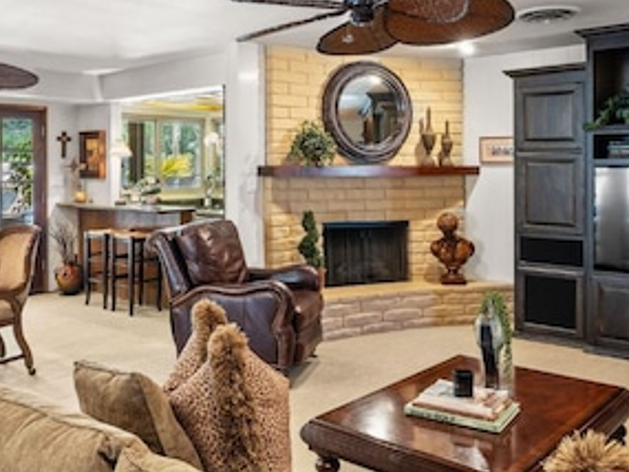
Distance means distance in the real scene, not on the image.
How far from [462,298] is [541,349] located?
0.89 metres

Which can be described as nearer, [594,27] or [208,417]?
[208,417]

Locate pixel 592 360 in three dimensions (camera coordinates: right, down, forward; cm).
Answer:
(194, 85, 502)

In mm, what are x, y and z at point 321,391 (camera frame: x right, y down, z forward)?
(34, 908, 4255)

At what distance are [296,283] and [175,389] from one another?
10.3 feet

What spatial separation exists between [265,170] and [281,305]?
5.66ft

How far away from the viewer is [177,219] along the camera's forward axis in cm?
651

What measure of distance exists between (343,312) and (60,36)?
3.11 meters

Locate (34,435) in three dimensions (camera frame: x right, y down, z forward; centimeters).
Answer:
(-56, 39, 142)

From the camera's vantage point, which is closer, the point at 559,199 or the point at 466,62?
the point at 559,199

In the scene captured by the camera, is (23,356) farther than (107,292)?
No

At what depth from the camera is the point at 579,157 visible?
5.22m

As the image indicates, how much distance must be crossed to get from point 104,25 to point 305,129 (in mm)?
1829

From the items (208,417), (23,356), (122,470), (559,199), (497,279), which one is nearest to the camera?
(122,470)

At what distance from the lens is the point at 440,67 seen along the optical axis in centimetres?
631

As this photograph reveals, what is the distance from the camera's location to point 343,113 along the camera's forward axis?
604 centimetres

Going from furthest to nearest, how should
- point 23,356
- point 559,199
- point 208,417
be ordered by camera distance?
point 559,199, point 23,356, point 208,417

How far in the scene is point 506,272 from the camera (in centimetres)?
629

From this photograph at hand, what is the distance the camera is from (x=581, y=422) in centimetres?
262

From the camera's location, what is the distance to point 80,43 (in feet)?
18.1

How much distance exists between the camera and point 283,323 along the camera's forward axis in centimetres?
423

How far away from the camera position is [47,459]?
4.44 feet

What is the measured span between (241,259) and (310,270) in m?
0.50
